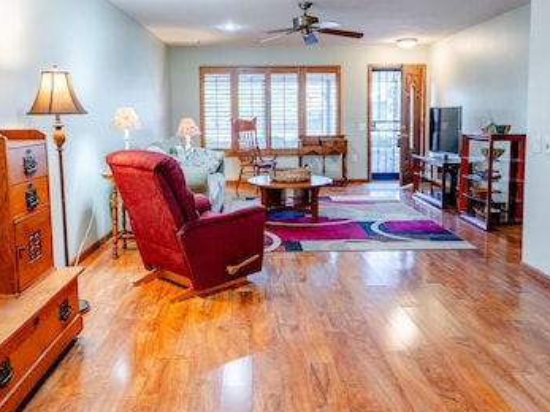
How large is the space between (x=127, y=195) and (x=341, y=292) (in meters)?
1.64

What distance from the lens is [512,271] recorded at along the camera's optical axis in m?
4.22

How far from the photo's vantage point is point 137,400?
2.37 meters

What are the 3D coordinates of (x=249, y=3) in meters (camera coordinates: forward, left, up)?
(5.64, 0.27, 2.20)

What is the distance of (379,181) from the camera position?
9.77 m

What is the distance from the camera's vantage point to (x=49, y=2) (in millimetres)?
4030

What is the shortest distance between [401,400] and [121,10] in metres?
5.29

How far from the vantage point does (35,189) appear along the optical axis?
8.74 feet

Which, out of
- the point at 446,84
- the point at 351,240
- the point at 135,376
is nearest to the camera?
the point at 135,376

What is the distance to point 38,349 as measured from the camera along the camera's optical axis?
2.45m

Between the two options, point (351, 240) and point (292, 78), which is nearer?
point (351, 240)

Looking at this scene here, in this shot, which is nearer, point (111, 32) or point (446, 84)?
point (111, 32)

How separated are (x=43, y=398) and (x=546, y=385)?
2.28 m

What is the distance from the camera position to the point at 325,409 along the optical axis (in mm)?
2278

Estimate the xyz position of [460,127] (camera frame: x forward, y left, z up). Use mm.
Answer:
(7241, -2567, 1094)

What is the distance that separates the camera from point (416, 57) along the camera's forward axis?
926cm

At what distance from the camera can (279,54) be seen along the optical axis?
29.9 feet

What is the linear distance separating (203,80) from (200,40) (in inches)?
40.0

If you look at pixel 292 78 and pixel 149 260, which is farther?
pixel 292 78

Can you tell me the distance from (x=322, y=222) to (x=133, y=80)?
2.99 metres

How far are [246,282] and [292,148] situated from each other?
5.65 metres

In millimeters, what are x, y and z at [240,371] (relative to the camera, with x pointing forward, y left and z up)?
(2628, 171, -811)

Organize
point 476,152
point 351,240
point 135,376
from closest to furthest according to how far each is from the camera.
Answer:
point 135,376, point 351,240, point 476,152
